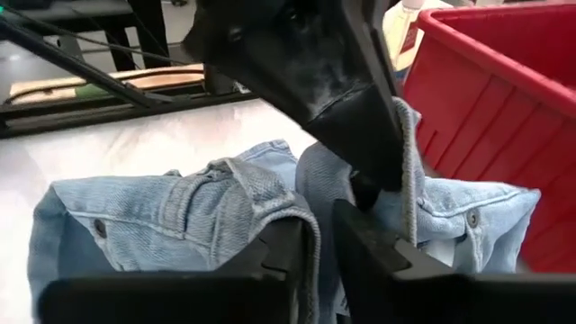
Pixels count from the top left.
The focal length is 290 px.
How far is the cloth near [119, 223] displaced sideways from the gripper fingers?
0.081 meters to the left

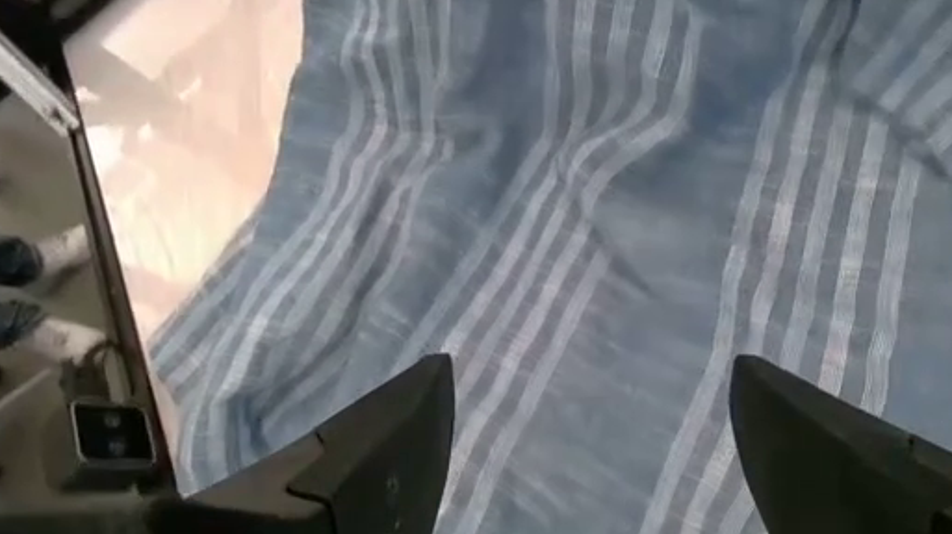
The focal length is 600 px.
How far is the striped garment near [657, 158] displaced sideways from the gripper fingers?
0.049 meters to the right

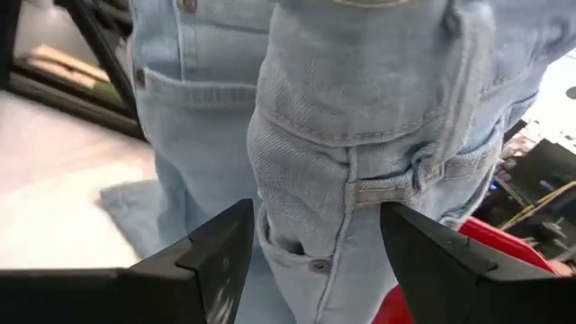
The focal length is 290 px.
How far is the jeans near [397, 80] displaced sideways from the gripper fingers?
0.022 meters to the right

